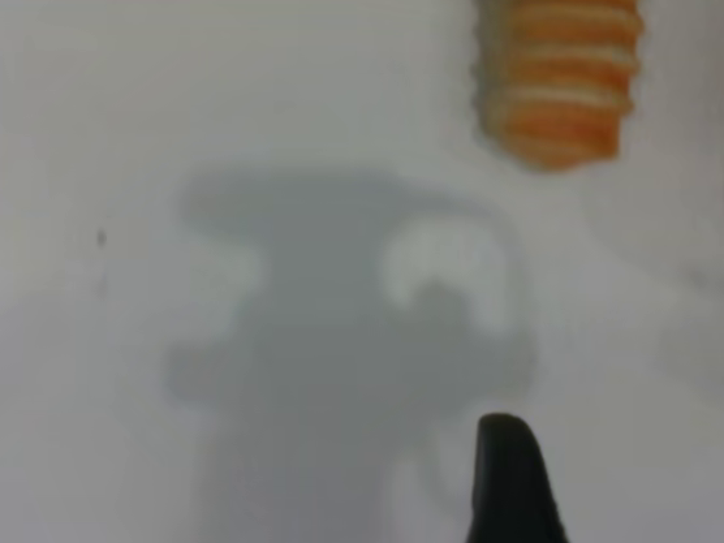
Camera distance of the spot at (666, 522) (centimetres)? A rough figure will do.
Approximately 36 cm.
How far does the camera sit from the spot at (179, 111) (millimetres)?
Approximately 342 mm.
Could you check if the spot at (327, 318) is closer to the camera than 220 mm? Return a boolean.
False
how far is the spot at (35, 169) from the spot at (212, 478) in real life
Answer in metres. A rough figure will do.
Approximately 0.15 m.
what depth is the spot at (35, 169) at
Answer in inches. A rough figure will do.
Approximately 13 in.
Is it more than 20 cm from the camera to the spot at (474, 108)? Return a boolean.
True
